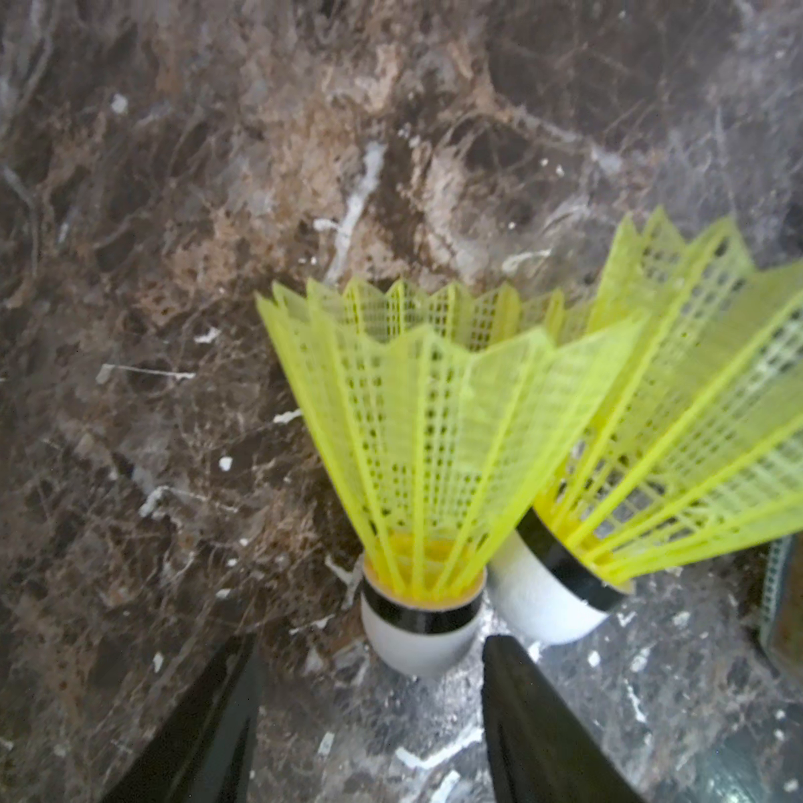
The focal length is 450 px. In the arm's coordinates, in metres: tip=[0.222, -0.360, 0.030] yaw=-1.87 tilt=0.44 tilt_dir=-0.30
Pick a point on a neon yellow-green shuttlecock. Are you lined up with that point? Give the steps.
Neon yellow-green shuttlecock: at (778, 413)
Going straight down, the gripper lands at: (368, 655)
Offset right in the image ≈ 0.059 m
Offset up in the image ≈ 0.050 m
Image right, in the arm's axes = (cos(yaw), sin(yaw)) = (cos(-1.87), sin(-1.87)) = (-0.295, -0.956)
Image up, in the arm's axes = (-sin(yaw), cos(yaw)) = (0.956, -0.295)
Move = offset right × image right + offset up × image up = 0.059 × (-0.295, -0.956) + 0.050 × (0.956, -0.295) = (0.030, -0.071) m
New position = tip + move = (0.222, -0.360) + (0.030, -0.071) = (0.252, -0.431) m
Length of the move = √(0.030² + (-0.071)²) = 0.077 m
Lined up (within 0.02 m)? 0.077 ≥ 0.02, so no
